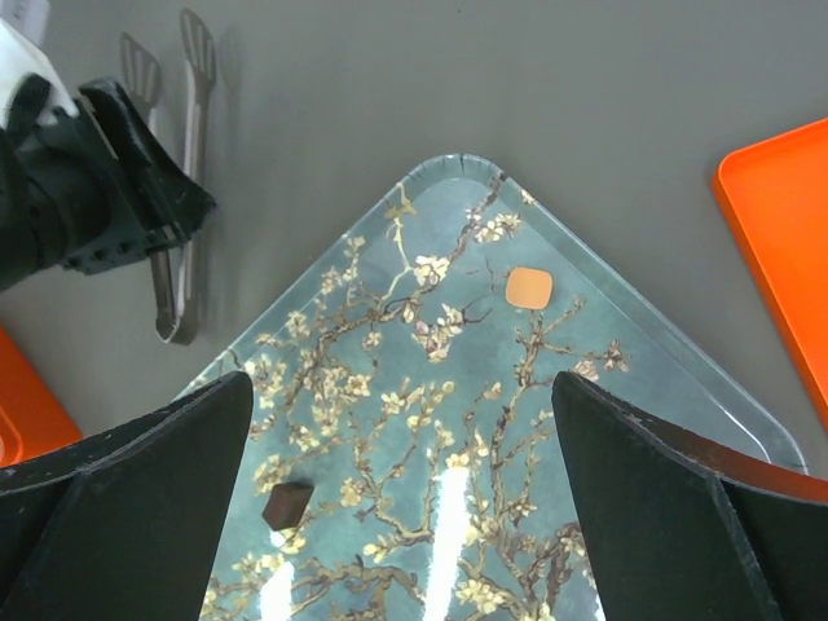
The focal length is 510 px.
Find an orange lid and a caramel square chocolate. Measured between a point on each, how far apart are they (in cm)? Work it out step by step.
Orange lid: pixel (783, 219), depth ≈ 30.3 cm
Caramel square chocolate: pixel (529, 289), depth ≈ 31.9 cm
Gap across the image ≈ 15.6 cm
Depth gap = 31.9 − 30.3 = 1.6 cm
Distance = √(gap across the image² + depth gap²) = √(15.6² + 1.6²) = 15.7 cm
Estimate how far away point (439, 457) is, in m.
0.322
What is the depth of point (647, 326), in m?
0.305
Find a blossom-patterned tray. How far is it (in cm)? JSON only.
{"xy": [673, 375], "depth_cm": 30.0}
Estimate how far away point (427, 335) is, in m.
0.339
